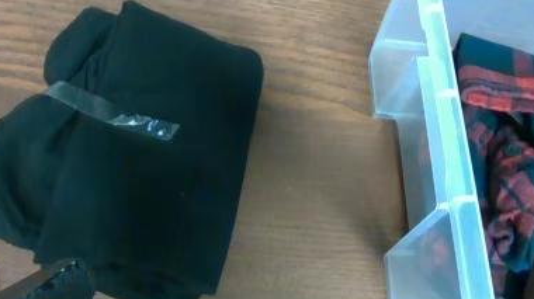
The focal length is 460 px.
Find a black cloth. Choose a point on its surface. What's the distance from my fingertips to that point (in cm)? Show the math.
Where the fingertips would meet: pixel (295, 278), depth ~ 9.5 cm
Black cloth: pixel (110, 195), depth ~ 24.4 cm
Ahead = object depth - fingertip depth = 24.4 - 9.5 = 14.9 cm
Right of the fingertips ~ -10.1 cm
Down from the fingertips ~ 0.8 cm
Distance = sqrt(ahead**2 + right**2 + down**2) = sqrt(14.9**2 + (-10.1)**2 + 0.8**2) = 18.0 cm
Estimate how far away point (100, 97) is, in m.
0.27
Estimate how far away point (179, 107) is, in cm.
28.0
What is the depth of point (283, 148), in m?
0.33
